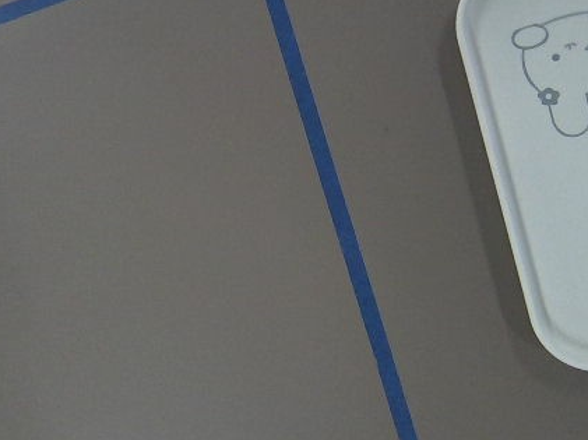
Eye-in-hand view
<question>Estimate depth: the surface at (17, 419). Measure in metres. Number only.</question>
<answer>0.380</answer>
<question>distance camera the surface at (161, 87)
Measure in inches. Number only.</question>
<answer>14.4</answer>
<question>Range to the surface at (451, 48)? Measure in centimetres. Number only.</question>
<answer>35.5</answer>
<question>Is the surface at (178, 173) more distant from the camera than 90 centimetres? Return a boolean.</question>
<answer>False</answer>
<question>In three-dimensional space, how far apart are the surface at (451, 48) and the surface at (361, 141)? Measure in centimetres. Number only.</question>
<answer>6.9</answer>
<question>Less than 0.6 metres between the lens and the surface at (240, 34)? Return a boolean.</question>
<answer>True</answer>
